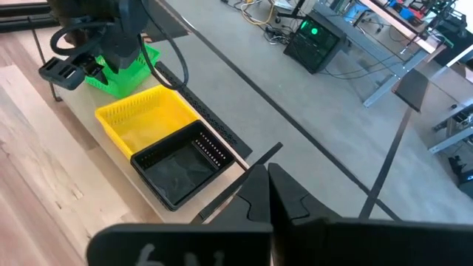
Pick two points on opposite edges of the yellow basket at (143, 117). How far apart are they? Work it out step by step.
Actual size ≈ 15.6 cm
Edges: (108, 136), (178, 96)
Apparent size = sqrt((178 - 108)^2 + (136 - 96)^2) = 81 px
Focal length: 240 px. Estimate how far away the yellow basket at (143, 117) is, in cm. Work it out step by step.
Distance = focal length * actual size / apparent size = 240 * 15.6 / 81 = 46.2 cm
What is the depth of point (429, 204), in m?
2.147
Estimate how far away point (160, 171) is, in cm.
45.0
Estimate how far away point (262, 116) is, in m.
2.009
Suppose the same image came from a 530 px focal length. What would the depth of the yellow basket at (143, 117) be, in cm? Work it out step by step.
Distance = focal length * actual size / apparent size = 530 * 15.6 / 81 = 102.1 cm
